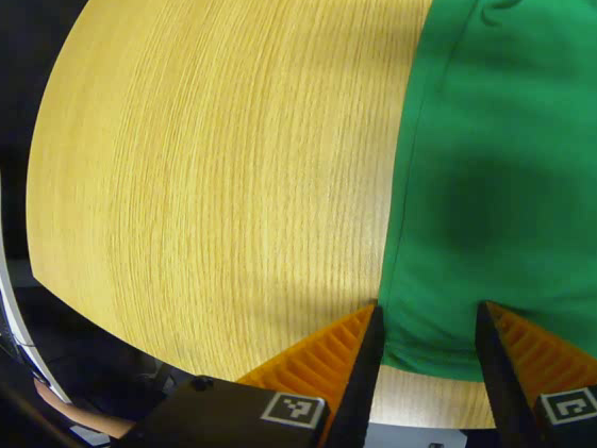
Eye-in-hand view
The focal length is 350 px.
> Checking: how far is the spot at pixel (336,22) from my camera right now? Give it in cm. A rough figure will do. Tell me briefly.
The spot at pixel (336,22) sits 16 cm from the camera.
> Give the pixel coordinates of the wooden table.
(211,105)
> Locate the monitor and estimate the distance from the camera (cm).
I'd need a view that shows the monitor, and this one doesn't.
